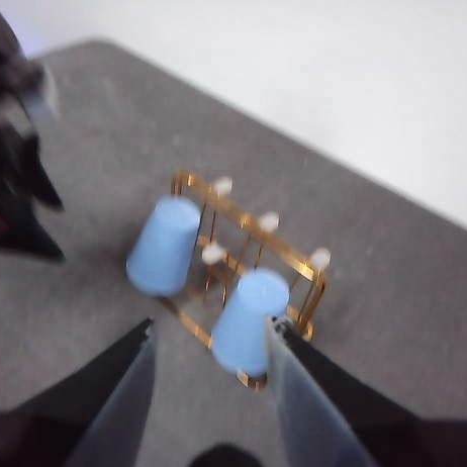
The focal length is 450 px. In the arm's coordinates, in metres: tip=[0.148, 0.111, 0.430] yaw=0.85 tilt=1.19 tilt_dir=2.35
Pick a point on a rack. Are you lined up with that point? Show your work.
Rack: at (293, 257)
Going straight down, the gripper lands: below the picture
Gap right in the picture: about 0.122 m
Gap up in the picture: about 0.271 m
Picture right, in the arm's axes = (cos(yaw), sin(yaw)) = (cos(0.85), sin(0.85)) = (0.660, 0.751)
Picture up, in the arm's axes = (-sin(yaw), cos(yaw)) = (-0.751, 0.660)
Move = gap right * picture right + gap up * picture up = 0.122 * (0.660, 0.751) + 0.271 * (-0.751, 0.660) = (-0.123, 0.270) m
New position = tip + move = (0.148, 0.111) + (-0.123, 0.270) = (0.025, 0.381) m
Length of the move = sqrt((-0.123)^2 + 0.270^2) = 0.297 m
Lined up (within 0.02 m)? 0.297 >= 0.02, so no
